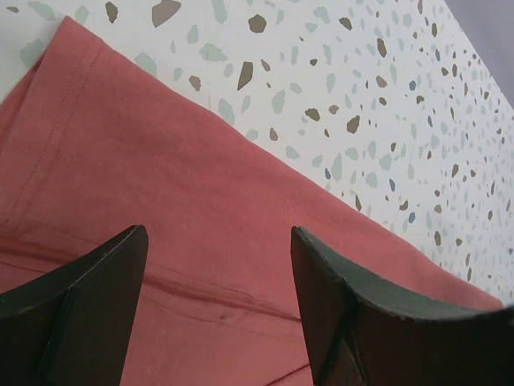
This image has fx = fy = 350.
[request] Is the gap between the fingertips and the red cloth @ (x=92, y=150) smaller than 16 cm?
[reply] yes
